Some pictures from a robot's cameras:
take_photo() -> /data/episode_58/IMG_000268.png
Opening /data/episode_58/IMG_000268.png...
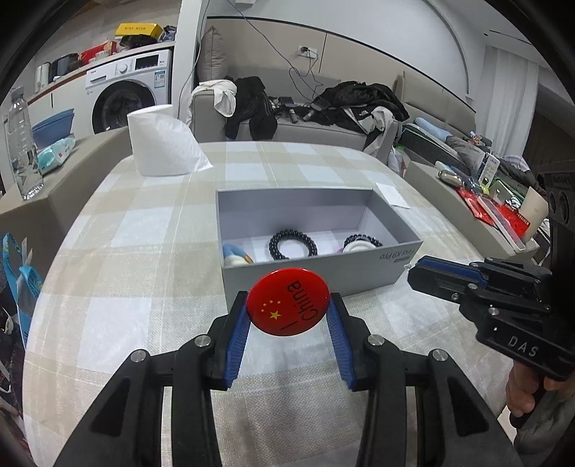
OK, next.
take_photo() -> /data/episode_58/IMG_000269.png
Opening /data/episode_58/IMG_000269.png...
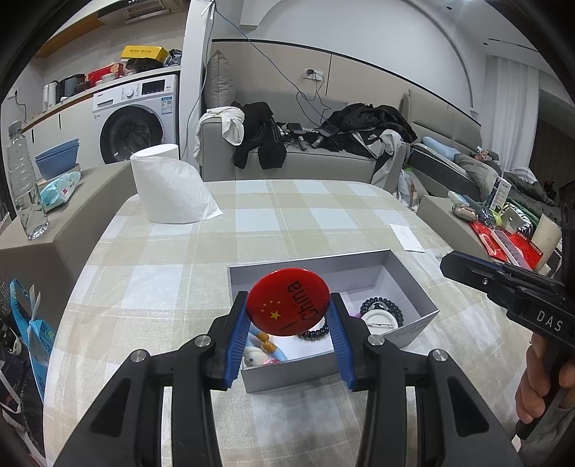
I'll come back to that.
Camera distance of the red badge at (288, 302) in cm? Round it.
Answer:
Approx. 10 cm
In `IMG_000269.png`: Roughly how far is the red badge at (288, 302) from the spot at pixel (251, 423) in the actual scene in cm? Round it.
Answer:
Approx. 12 cm
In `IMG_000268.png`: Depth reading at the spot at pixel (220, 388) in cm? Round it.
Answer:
Approx. 6 cm
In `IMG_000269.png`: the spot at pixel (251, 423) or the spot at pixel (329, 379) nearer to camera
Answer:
The spot at pixel (251, 423)
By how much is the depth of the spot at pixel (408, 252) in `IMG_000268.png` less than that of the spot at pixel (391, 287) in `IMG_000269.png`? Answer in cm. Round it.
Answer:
5 cm
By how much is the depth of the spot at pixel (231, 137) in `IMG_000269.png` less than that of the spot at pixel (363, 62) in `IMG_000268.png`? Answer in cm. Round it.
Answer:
43 cm
